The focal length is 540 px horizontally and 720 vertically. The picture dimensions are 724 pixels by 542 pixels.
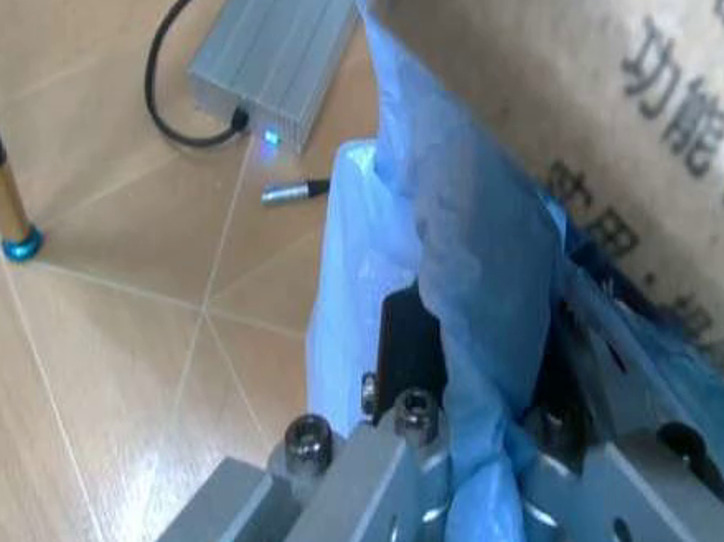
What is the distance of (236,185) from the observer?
60.5cm

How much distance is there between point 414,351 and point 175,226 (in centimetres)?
52.6

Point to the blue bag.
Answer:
(462, 261)

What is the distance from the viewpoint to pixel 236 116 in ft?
2.011

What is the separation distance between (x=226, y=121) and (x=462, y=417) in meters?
0.579

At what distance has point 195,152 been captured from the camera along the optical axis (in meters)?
0.617

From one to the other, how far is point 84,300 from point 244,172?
185 millimetres

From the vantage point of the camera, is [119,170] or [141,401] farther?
[119,170]

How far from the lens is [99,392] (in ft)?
1.686

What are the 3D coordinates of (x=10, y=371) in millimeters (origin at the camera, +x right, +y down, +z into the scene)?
(-315, 68, 514)

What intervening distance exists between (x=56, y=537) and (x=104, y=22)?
0.441 meters

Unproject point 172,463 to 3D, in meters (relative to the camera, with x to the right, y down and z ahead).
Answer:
(-0.168, 0.130, 0.496)

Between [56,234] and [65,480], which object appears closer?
[65,480]

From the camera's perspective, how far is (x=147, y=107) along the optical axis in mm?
629

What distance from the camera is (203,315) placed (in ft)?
1.800

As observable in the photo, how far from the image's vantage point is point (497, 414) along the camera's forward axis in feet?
0.317

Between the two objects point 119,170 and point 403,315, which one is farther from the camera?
point 119,170

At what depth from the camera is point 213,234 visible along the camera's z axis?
1.906 ft
